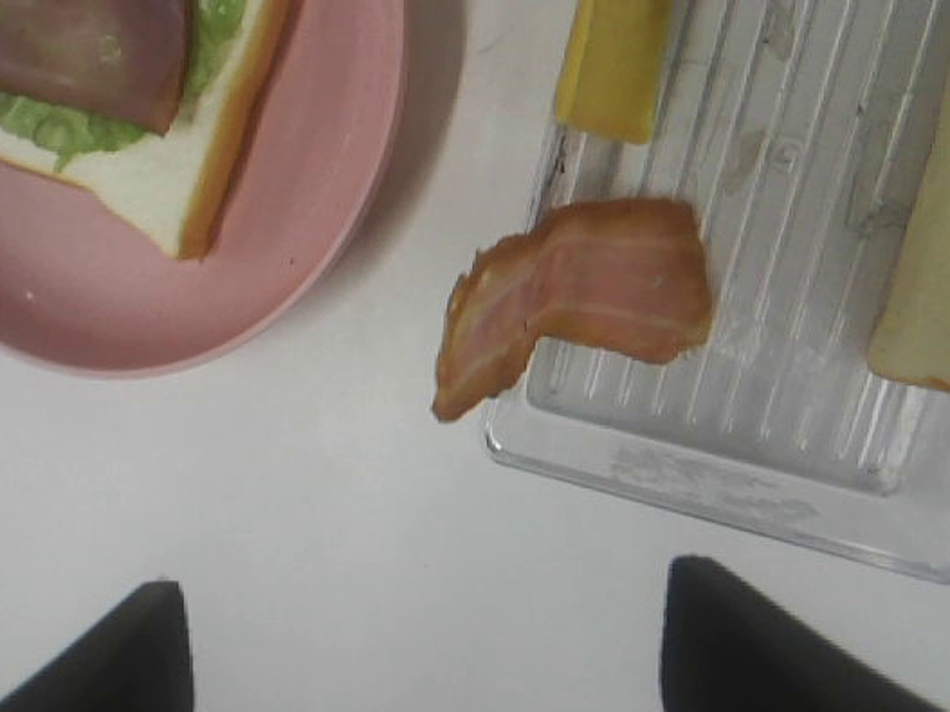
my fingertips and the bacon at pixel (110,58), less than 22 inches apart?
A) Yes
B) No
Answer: A)
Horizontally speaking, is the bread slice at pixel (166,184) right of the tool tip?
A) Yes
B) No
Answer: B)
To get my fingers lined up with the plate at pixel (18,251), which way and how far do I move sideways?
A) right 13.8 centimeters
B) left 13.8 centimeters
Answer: B)
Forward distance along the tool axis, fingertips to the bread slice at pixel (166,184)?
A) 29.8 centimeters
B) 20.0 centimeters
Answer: B)
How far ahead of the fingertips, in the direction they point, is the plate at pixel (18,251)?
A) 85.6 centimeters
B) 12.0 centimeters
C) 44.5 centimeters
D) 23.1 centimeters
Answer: D)
